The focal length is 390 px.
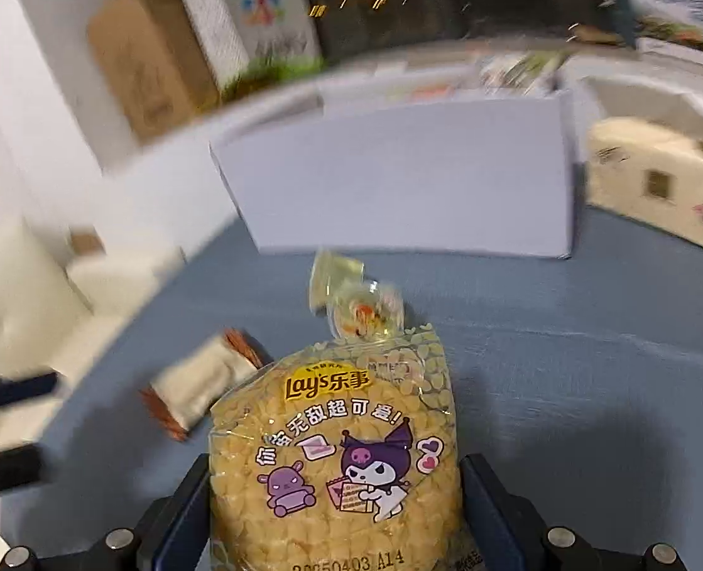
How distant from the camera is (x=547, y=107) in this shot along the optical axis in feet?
0.620

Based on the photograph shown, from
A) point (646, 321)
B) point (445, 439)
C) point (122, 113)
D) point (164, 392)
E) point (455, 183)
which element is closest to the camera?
point (445, 439)

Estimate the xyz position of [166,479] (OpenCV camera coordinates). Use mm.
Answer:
(-110, 111, 188)

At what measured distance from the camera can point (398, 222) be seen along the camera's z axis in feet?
0.964

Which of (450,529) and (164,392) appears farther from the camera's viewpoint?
(164,392)

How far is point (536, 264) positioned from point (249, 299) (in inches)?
8.86

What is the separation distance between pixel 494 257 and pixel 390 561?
0.235 meters

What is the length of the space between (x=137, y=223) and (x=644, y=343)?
100.9 centimetres

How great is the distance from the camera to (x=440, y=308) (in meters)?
0.242

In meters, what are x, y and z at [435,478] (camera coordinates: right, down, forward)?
(0.021, 0.047, 0.086)

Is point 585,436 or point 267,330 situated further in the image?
point 267,330

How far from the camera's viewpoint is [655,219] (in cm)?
24.1

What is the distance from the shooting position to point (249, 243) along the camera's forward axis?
403 millimetres

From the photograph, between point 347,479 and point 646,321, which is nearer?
point 347,479

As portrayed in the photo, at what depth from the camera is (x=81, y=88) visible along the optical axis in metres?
0.688

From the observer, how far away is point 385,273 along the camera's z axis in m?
0.288

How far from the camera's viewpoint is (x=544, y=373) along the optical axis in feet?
0.593

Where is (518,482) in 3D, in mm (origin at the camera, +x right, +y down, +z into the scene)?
(74, 82, 140)

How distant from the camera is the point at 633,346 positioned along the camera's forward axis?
6.89 inches

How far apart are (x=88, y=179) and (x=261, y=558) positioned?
3.541 feet

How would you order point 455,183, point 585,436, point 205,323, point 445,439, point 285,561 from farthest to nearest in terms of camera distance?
point 205,323 > point 455,183 > point 585,436 > point 445,439 > point 285,561

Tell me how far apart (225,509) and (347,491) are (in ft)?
0.103

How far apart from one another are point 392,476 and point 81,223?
128.8 cm
